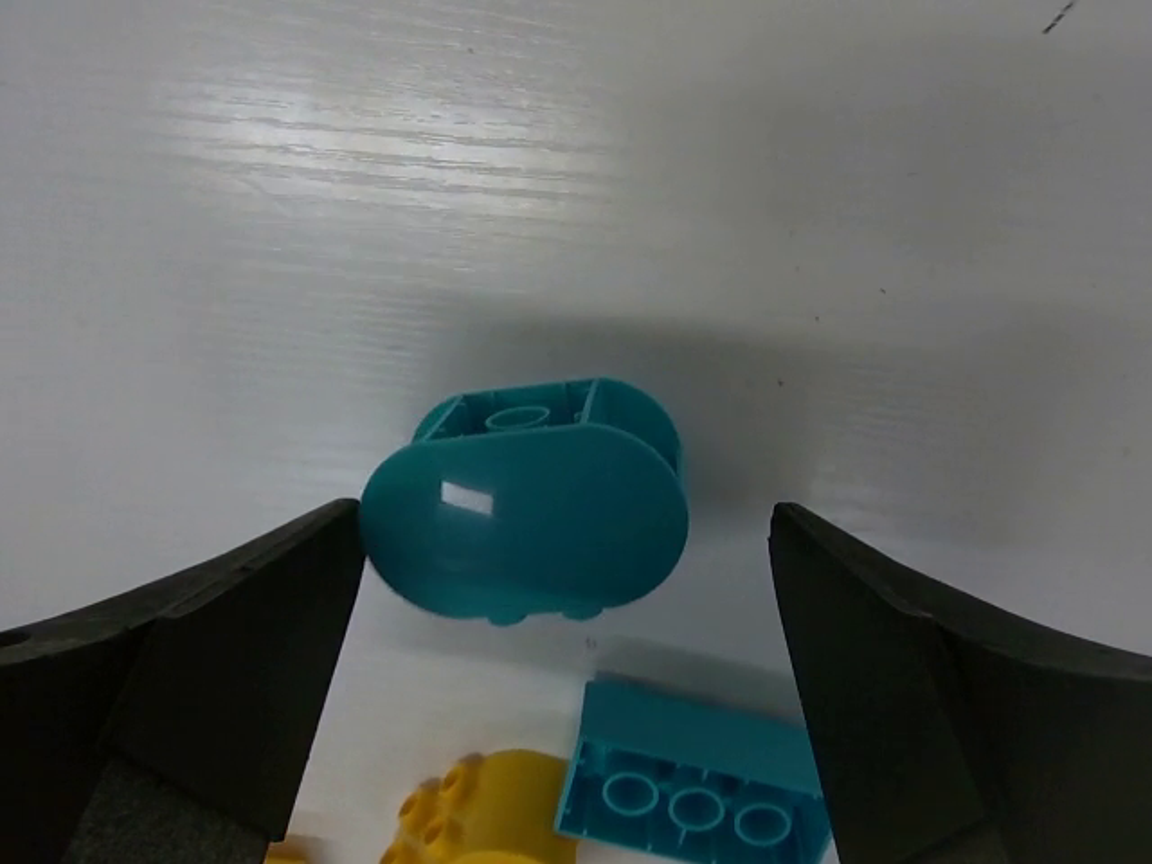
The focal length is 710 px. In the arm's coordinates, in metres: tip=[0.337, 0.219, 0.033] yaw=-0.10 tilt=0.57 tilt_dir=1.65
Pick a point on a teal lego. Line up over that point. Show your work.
Teal lego: at (530, 499)
Going straight down, the gripper lands at: (564, 517)
Offset right in the picture ≈ -0.002 m
Offset up in the picture ≈ 0.014 m
Picture right, in the arm's axes = (cos(yaw), sin(yaw)) = (cos(-0.10), sin(-0.10)) = (0.995, -0.100)
Picture up, in the arm's axes = (-sin(yaw), cos(yaw)) = (0.100, 0.995)
Move = offset right × picture right + offset up × picture up = -0.002 × (0.995, -0.100) + 0.014 × (0.100, 0.995) = (-0.001, 0.014) m
Target = tip + move = (0.337, 0.219) + (-0.001, 0.014) = (0.336, 0.233) m
Distance to move = √((-0.001)² + 0.014²) = 0.014 m
Lined up before moving (within 0.02 m)? 0.014 < 0.02, so yes
